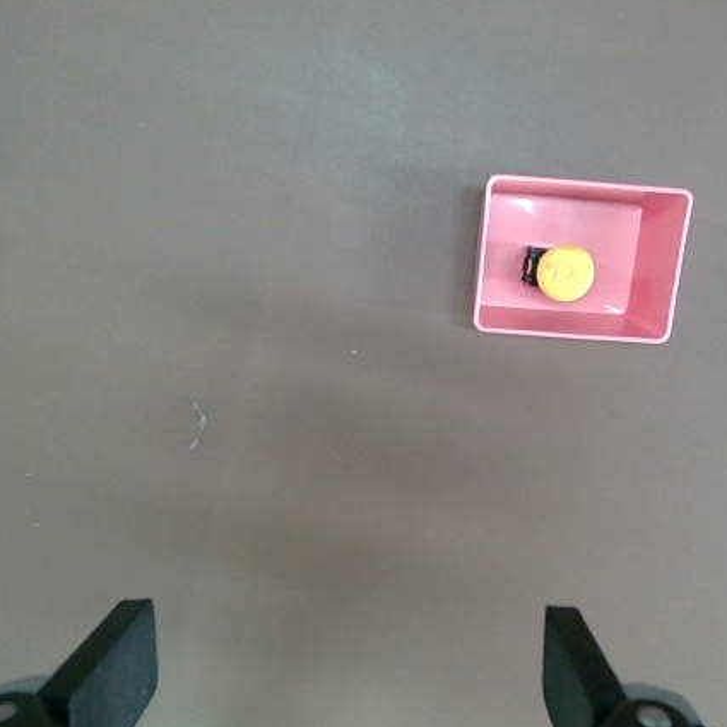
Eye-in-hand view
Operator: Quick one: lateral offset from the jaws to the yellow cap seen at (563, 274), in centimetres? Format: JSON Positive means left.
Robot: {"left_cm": -12.6}
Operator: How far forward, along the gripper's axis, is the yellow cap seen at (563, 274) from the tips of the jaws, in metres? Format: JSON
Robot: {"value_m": 0.302}
